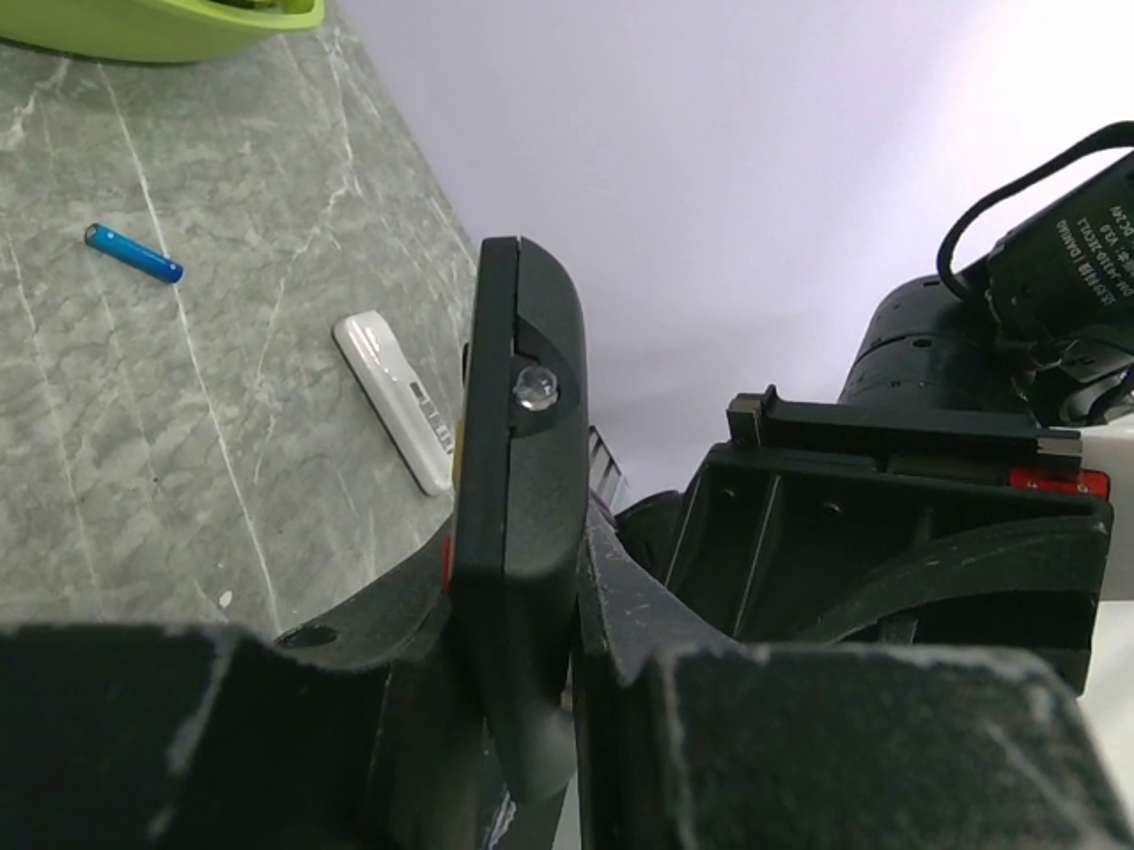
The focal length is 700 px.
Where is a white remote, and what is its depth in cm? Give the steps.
Position in the image: (408, 411)
Edges: (379, 414), (424, 388)
Span in the image = sqrt((424 - 379)**2 + (414 - 388)**2) = 52 px
Physical span ~ 3.6 cm
Distance from the camera = focal length * physical span / span in the image = 700 * 3.6 / 52 = 48.5 cm
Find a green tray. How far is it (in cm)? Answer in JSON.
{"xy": [132, 30], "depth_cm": 33.5}
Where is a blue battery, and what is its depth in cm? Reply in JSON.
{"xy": [100, 238], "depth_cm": 31.5}
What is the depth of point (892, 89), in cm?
65.7
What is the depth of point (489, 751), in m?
0.113
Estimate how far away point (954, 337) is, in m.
0.231
